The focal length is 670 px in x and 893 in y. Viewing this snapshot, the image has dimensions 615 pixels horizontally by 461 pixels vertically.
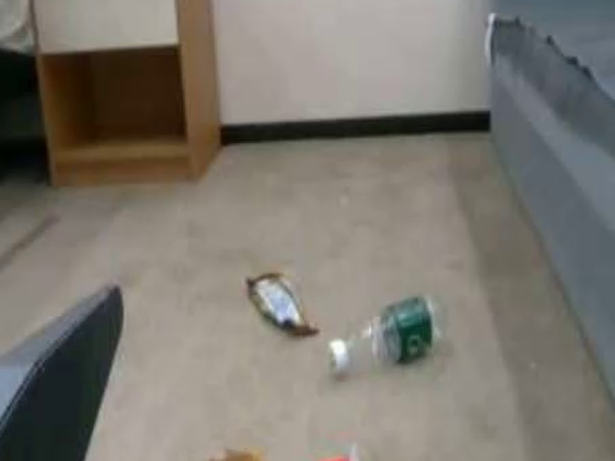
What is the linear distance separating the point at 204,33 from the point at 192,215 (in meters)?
0.520

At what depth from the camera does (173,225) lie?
1.509m

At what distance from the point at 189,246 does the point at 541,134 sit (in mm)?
729

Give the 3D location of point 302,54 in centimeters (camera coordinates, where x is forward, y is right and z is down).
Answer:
(200.3, -1.5, -39.8)

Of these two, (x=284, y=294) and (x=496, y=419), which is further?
(x=284, y=294)

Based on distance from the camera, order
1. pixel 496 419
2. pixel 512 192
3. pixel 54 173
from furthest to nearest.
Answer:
pixel 54 173 → pixel 512 192 → pixel 496 419

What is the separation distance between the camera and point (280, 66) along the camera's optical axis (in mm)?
2018

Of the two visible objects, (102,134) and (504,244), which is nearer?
(504,244)

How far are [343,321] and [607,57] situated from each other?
49.2cm

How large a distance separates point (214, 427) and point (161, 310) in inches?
13.25

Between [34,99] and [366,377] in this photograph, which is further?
[34,99]

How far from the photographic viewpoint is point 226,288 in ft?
3.983

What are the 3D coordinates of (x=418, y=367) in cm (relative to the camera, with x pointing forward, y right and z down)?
(94.5, 15.8, 14.6)

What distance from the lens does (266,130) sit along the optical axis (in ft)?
6.797

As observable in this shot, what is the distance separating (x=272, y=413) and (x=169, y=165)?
1.015 m

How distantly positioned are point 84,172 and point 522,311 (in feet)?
4.063

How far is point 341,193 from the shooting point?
5.245 ft

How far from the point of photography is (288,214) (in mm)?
1519

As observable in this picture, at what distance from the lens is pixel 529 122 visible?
1148mm

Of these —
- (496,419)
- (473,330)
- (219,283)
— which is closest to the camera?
(496,419)

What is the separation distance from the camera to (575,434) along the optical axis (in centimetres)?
78.9

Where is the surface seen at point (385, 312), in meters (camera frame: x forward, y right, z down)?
(0.953, 0.113, 0.089)

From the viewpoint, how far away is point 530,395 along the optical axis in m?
0.859
